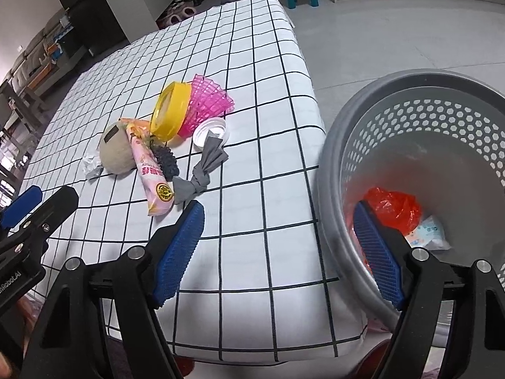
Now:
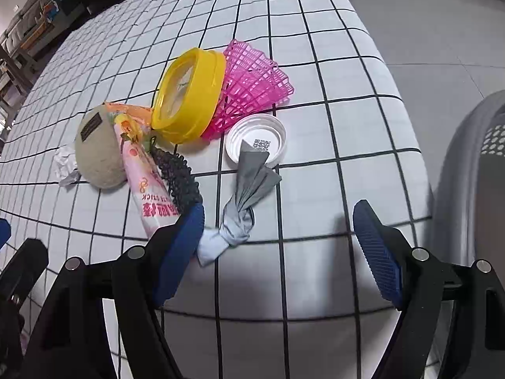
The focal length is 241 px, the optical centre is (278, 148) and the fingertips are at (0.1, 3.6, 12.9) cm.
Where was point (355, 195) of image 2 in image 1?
[267, 157]
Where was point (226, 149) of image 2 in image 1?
[193, 140]
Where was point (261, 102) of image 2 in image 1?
[213, 111]
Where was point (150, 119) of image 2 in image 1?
[149, 127]
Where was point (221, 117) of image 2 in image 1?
[190, 122]
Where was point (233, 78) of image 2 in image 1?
[196, 98]
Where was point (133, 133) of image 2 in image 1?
[138, 133]
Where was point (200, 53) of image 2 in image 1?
[176, 85]
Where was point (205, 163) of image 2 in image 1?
[183, 151]
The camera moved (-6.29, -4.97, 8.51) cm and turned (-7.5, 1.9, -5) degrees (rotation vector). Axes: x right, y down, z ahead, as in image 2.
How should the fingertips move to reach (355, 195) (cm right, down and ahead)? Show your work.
Match in image 1: (267, 157)
Lens distortion: small
Without the rotation = (267, 157) rotated by (7.5, -1.9, 5) degrees = (260, 124)
Shift in x = 260 - 355 = -95 px
Pixels from centre = 260 - 278 = -18 px
Depth = (focal length · move right - pixels from centre · move ahead) / shift = (241 · (-6.29) - (-18) · 8.51) / (-95) = (-1515.89 - (-153.18)) / (-95) = -1362.71 / (-95) = 14.3 cm
Right of the camera ≈ 4.9 cm
Down from the camera ≈ 3.0 cm
Offset = (right, down, depth) - fingertips = (4.9, 3.0, 14.3) - (0.1, 3.6, 12.9) = (4.8, -0.6, 1.4) cm
Between the fingers? no
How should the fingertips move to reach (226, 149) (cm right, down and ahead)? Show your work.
Match in image 1: (193, 140)
Lens distortion: small
Without the rotation = (193, 140) rotated by (7.5, -1.9, 5) degrees = (185, 100)
Shift in y = 100 - 149 = -49 px
Pixels from centre = 100 - 148 = -48 px
Depth = (focal length · move down - pixels from centre · move ahead) / shift = (241 · (-4.97) - (-48) · 8.51) / (-49) = (-1197.77 - (-408.48)) / (-49) = -789.29 / (-49) = 16.1 cm
Right of the camera = (x - centre x) · depth / focal length = (226 - 278) · 16.1 / 241 = -3.5 cm
Down from the camera = (y - centre y) · depth / focal length = (149 - 148) · 16.1 / 241 = 0.1 cm
Offset = (right, down, depth) - fingertips = (-3.5, 0.1, 16.1) - (0.1, 3.6, 12.9) = (-3.6, -3.5, 3.2) cm
Between the fingers? no
